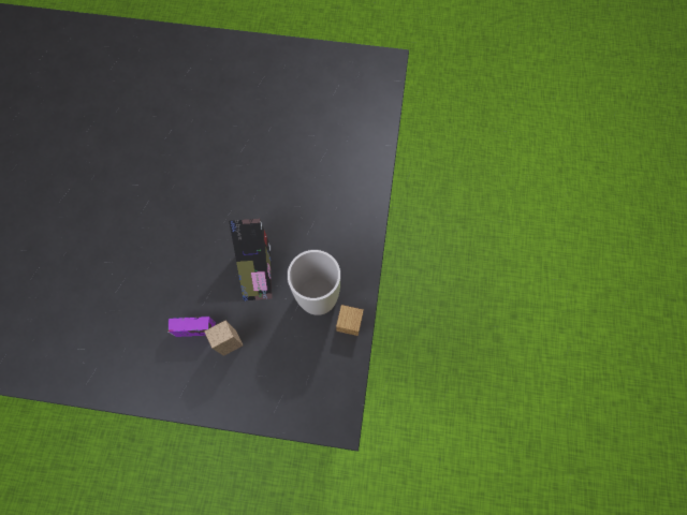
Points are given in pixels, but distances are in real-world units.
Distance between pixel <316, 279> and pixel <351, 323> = 13.0 cm
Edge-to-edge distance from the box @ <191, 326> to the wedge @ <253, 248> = 7.1 cm
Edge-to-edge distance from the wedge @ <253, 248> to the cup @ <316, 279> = 5.5 cm
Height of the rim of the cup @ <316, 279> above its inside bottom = 13.8 cm
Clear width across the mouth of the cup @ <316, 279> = 8.8 cm
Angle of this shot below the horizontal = 70 deg
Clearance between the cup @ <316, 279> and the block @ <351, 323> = 1.3 cm
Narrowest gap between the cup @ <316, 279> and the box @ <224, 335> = 13.3 cm
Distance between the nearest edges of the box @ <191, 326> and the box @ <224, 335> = 1.2 cm
